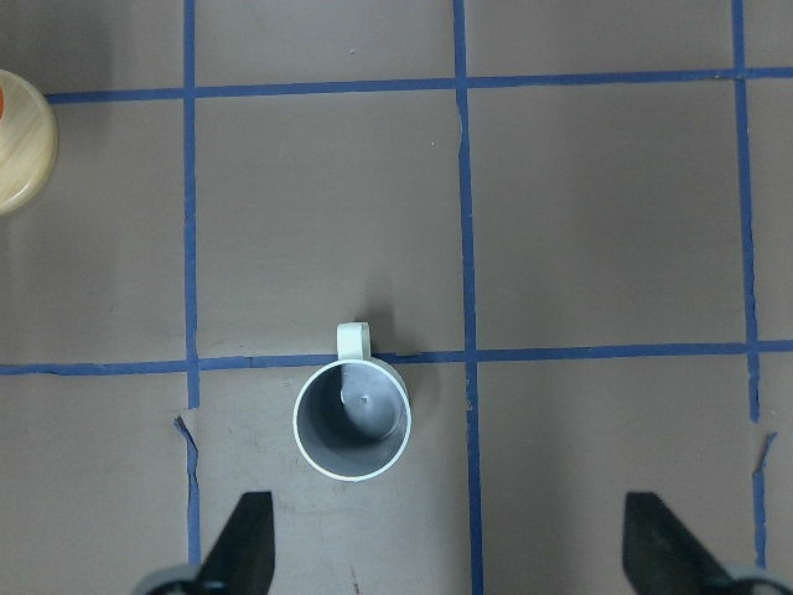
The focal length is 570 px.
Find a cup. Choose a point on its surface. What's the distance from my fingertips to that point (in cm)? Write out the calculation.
Where the fingertips would meet: at (444, 506), depth ≈ 16.0 cm
Cup: at (351, 420), depth ≈ 49.4 cm
Forward = object depth − fingertip depth = 49.4 − 16.0 = 33.4 cm
Right of the fingertips ≈ -5.4 cm
Down from the fingertips ≈ 4.7 cm
Total distance = √(forward² + right² + down²) = √(33.4² + (-5.4)² + 4.7²) = 34.2 cm
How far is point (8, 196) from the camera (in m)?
0.484
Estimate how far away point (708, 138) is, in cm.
49.9
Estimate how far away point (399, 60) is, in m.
0.506
